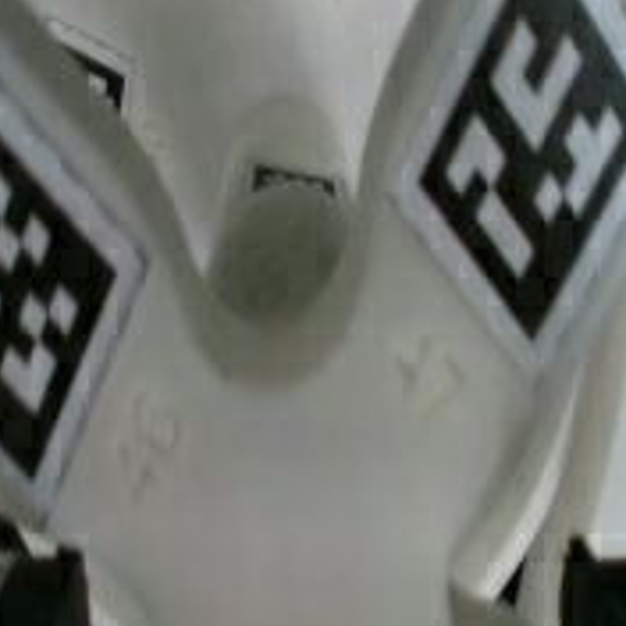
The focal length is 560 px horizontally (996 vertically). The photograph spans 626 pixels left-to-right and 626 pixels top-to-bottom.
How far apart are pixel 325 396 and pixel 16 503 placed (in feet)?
0.13

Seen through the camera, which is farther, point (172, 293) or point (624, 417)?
point (624, 417)

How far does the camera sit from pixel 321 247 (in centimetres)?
10.5

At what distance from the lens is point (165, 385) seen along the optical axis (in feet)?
0.22

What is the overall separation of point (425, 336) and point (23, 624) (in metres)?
0.05

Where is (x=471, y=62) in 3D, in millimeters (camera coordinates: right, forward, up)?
(17, 61, 15)

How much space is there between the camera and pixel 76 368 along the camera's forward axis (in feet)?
0.22

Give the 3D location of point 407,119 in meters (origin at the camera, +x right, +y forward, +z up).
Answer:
(0.011, 0.063, 0.012)

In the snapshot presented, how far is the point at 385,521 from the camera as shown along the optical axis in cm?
7.4

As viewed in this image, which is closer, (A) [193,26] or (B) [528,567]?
(A) [193,26]

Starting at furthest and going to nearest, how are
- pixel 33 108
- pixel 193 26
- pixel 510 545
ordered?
pixel 510 545 → pixel 193 26 → pixel 33 108

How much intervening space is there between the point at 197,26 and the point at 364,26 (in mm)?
49

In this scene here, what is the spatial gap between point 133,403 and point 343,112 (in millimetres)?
116

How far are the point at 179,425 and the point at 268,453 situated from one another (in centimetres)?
1.1

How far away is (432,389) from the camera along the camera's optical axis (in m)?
0.07

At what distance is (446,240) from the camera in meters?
0.07

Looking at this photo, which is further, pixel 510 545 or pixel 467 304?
pixel 510 545

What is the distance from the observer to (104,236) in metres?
0.06

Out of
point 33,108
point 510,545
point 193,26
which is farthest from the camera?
point 510,545

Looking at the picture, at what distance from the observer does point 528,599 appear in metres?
0.21

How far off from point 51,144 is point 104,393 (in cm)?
1.7

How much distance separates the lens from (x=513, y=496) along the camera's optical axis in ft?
0.65

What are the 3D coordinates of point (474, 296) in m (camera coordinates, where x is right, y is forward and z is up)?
(0.019, 0.067, 0.001)
